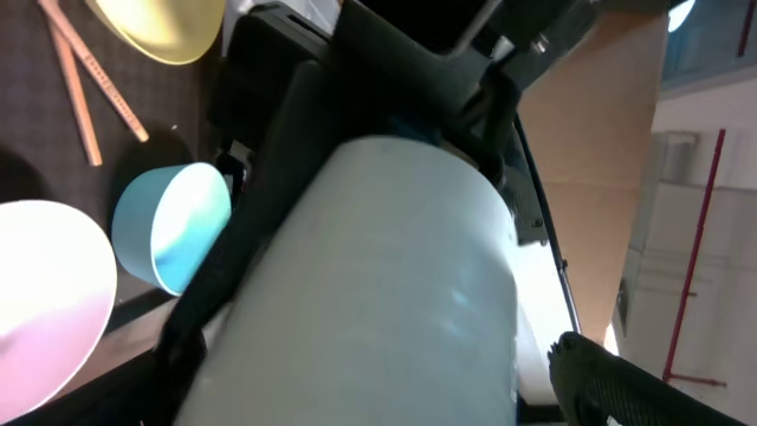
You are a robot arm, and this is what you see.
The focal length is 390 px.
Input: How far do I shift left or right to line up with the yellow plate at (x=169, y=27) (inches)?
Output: 7.4in to the left.
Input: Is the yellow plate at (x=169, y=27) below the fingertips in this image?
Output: No.
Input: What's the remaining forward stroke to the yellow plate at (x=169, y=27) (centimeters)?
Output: 30.6cm or so.
